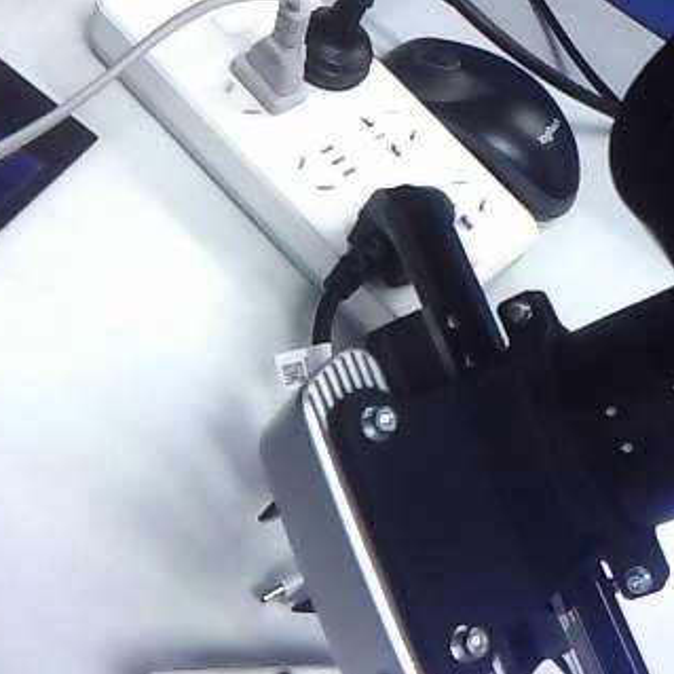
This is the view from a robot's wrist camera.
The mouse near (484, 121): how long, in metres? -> 0.098
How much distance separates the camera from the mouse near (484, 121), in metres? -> 0.421
